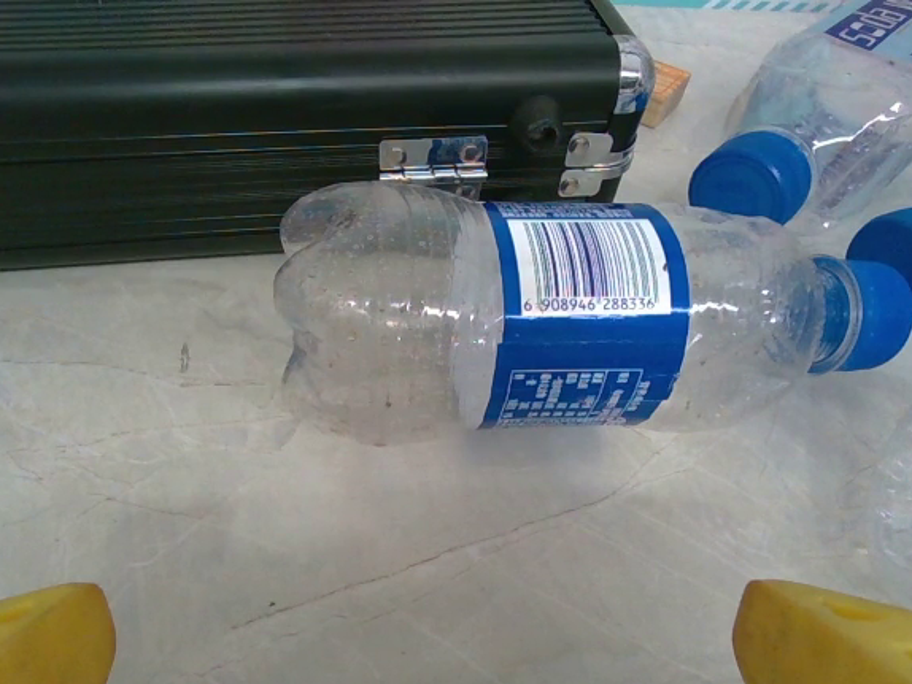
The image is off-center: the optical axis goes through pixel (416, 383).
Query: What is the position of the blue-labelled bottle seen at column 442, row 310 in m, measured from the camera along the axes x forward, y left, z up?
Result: (0.128, -0.005, 0.015)
